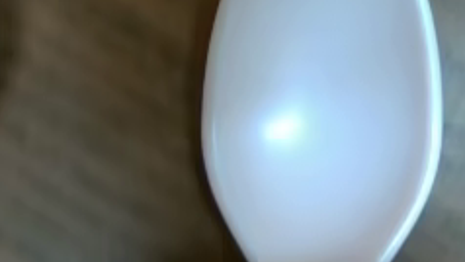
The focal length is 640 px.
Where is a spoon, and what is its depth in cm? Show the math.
Position in the image: (323, 83)
Endpoints: (208, 174), (434, 174)
Apparent span = 434 - 208 = 226 px
Actual span ≈ 3.2 cm
Distance = focal length × actual span / apparent span = 640 × 3.2 / 226 = 9.1 cm
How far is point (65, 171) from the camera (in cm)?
9.3
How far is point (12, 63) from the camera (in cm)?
9.1
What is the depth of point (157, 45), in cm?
9.2
